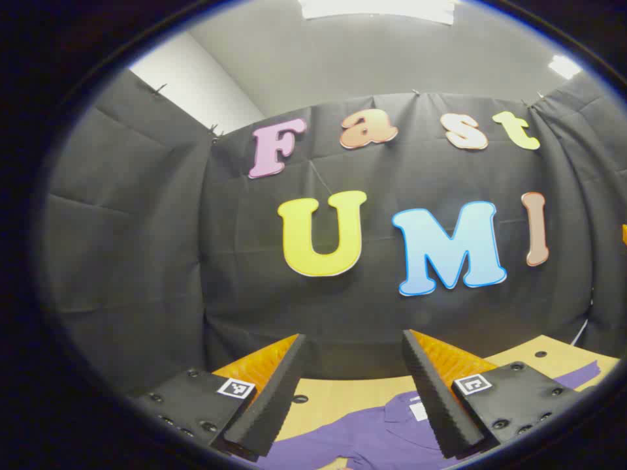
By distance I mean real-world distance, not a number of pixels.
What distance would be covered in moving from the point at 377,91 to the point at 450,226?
9.500 ft

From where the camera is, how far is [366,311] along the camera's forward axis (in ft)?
2.254

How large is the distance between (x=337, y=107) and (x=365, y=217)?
30.98 inches

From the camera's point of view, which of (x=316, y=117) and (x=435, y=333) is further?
(x=316, y=117)

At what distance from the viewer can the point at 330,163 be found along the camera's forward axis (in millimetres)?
891

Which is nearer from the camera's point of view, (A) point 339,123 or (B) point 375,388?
(B) point 375,388

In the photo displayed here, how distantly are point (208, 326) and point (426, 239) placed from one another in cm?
118.0

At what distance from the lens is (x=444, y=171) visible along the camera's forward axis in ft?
2.254

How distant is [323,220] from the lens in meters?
0.840

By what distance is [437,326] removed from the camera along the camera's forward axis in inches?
22.78

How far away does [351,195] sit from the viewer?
0.812m

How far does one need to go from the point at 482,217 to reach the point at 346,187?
573 millimetres

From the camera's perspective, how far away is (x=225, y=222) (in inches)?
40.63

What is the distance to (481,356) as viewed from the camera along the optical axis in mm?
490

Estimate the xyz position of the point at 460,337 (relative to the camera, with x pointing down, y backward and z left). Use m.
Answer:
(0.447, -0.539, -0.529)

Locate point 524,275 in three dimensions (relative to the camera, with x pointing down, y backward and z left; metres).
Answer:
(0.188, -0.485, -0.825)

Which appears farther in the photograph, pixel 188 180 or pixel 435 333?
pixel 188 180

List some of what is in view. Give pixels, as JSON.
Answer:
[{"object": "purple fabric garment", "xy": [367, 437]}, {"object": "tan tabletop", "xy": [340, 394]}]
